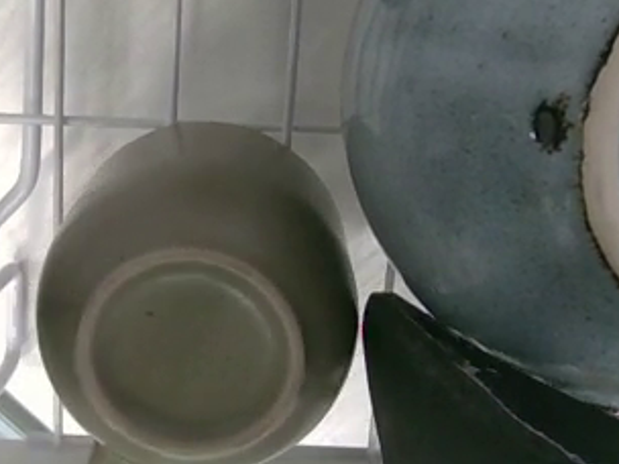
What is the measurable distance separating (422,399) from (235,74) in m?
0.126

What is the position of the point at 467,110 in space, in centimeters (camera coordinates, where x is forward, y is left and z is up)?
(10.4, -2.0, 1.5)

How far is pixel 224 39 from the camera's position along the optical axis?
8.42 inches

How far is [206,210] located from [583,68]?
0.058m

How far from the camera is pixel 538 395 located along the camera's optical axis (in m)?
0.101

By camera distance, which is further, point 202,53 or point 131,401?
point 202,53

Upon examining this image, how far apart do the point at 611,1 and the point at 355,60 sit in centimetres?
4.2

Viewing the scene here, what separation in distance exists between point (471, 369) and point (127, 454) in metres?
0.058

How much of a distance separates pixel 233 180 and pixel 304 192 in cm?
1.8

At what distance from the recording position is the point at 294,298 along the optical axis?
125mm

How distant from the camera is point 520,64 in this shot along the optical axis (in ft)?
0.327

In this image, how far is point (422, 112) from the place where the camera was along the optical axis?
0.109 metres

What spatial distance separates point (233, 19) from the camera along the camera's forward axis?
21.2 centimetres

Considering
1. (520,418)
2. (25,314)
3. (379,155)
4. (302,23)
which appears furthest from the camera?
(25,314)

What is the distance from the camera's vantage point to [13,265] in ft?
0.752

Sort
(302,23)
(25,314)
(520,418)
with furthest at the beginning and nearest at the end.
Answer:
(25,314) > (302,23) > (520,418)

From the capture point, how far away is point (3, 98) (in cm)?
21.6

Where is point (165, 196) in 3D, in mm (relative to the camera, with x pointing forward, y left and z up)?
(127, 23, 6)

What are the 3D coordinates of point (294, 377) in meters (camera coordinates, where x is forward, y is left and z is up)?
(0.124, 0.003, -0.022)

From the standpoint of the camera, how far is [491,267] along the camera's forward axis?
0.110 metres

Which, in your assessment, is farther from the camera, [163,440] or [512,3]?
[163,440]

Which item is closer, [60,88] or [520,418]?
[520,418]

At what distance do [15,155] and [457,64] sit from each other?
15.6cm
